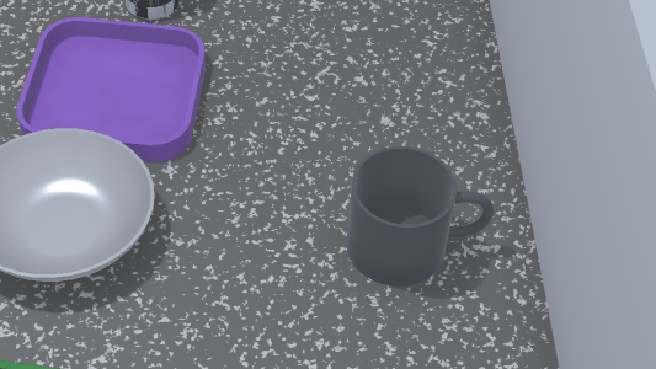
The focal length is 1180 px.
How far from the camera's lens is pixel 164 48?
46.32 inches

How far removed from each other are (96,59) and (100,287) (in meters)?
0.266

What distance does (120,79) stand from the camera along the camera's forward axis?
1147 millimetres

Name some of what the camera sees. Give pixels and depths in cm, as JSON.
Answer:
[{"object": "bowl", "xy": [56, 204], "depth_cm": 104.7}, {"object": "mug", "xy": [408, 201], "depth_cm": 105.2}, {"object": "tray", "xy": [117, 84], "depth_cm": 114.3}]

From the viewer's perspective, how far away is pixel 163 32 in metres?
1.169

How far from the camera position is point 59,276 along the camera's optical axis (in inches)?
37.58

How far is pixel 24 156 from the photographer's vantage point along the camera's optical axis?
3.450 feet

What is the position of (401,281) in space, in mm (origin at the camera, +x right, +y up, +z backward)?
(63, -82, -1004)

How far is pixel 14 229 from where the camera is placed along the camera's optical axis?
1.028 m

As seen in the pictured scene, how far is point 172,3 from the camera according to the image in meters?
1.199

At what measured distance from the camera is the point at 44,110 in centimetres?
111.8

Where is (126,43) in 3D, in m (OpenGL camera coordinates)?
(-0.197, 0.138, -1.178)
